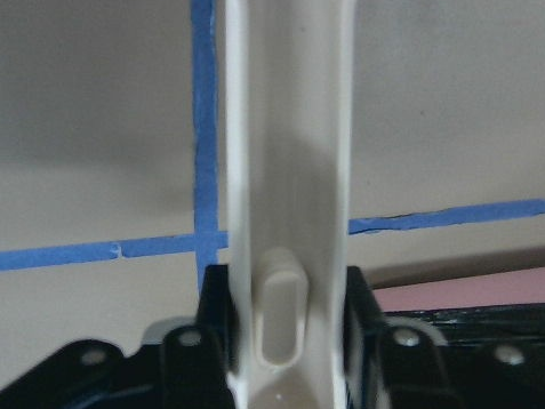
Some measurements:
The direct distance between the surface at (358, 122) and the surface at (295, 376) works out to 118 mm.
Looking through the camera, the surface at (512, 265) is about 296 mm away.
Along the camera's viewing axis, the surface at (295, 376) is 154 mm out.
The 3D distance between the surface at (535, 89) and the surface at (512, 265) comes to 99 mm.
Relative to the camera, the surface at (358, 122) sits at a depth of 232 mm.
